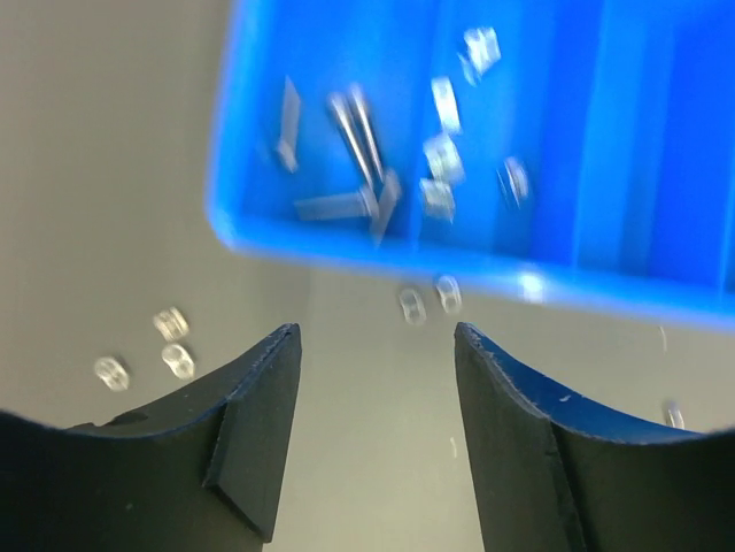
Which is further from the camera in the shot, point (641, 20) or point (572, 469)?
point (641, 20)

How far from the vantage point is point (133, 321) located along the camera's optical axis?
261 millimetres

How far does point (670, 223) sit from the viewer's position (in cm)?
27.0

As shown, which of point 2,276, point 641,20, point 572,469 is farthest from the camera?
point 641,20

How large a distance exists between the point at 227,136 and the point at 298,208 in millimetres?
83

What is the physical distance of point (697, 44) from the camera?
266 millimetres

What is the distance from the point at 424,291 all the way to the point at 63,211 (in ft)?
0.713

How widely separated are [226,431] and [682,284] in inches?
10.60

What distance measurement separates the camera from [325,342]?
27.2 cm

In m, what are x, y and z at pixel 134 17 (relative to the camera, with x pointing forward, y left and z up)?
(0.263, 0.141, 0.153)

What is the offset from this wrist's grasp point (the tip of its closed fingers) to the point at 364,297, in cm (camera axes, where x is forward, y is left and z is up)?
(12.5, 0.6, 0.7)

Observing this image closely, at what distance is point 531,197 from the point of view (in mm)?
278

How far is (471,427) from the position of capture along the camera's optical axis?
12.2 cm

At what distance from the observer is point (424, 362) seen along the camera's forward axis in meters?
0.277

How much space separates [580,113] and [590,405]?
0.655 feet

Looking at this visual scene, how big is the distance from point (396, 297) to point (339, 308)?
3.6 cm

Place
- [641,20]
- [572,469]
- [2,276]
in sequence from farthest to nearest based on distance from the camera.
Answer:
[641,20]
[2,276]
[572,469]

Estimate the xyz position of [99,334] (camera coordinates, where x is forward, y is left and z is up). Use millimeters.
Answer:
(259, 160, -33)

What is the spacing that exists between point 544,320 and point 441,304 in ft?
0.223

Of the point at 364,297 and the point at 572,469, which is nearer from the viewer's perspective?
the point at 572,469

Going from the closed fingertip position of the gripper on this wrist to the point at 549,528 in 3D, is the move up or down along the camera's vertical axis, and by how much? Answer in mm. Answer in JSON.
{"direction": "down", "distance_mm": 20}

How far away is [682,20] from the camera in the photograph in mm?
279

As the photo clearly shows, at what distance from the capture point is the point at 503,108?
278mm

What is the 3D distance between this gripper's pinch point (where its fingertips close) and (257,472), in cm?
6.3

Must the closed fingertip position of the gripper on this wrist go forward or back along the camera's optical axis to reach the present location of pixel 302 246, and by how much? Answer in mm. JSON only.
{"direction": "forward", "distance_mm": 39}

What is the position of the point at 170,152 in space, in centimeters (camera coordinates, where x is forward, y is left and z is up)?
(26.4, 12.0, 7.4)

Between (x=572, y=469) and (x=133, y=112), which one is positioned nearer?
(x=572, y=469)
